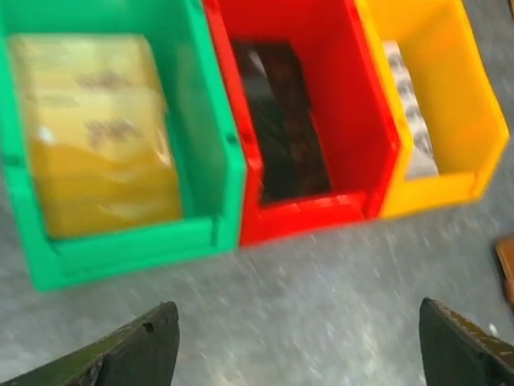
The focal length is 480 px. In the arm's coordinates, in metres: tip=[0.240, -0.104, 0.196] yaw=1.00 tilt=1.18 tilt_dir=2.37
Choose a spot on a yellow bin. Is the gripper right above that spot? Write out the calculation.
Yellow bin: pixel (414, 14)
Where the gripper would land: (170, 348)
Error right in the picture: about 0.177 m
Error up in the picture: about 0.287 m
Picture right, in the arm's axes = (cos(yaw), sin(yaw)) = (cos(1.00), sin(1.00)) = (0.540, 0.841)
Picture up, in the arm's axes = (-sin(yaw), cos(yaw)) = (-0.841, 0.540)
Move = error right * picture right + error up * picture up = 0.177 * (0.540, 0.841) + 0.287 * (-0.841, 0.540) = (-0.146, 0.304) m
Target = tip + move = (0.240, -0.104) + (-0.146, 0.304) = (0.094, 0.200) m
Length of the move = sqrt((-0.146)^2 + 0.304^2) = 0.337 m
Lined up (within 0.02 m)? 0.337 >= 0.02, so no
